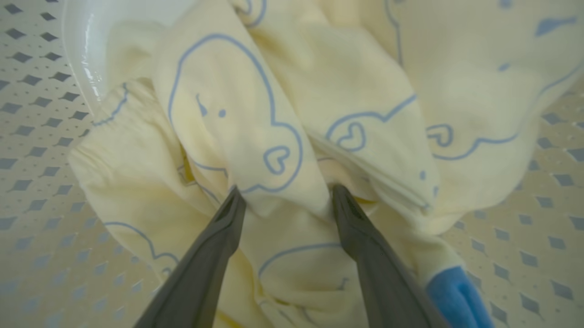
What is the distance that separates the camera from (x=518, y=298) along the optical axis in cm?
9.4

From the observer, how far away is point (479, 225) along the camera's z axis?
0.398 feet

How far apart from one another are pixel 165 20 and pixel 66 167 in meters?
0.119

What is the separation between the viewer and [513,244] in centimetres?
10.6

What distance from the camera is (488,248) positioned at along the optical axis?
0.372 ft

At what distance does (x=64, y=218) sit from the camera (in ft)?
0.476

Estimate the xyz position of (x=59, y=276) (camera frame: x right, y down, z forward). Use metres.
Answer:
(-0.151, 0.077, 0.136)

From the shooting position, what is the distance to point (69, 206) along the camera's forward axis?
148 mm

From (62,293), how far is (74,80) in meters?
0.141

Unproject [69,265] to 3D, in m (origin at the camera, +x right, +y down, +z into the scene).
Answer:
(-0.149, 0.072, 0.141)

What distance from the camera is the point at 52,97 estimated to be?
13.4 cm

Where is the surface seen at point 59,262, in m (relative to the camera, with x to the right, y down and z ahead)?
(-0.153, 0.069, 0.138)

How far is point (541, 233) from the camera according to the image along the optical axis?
9.9 centimetres

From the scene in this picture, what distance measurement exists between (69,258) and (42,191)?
0.047 metres

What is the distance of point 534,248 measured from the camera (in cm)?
9.9
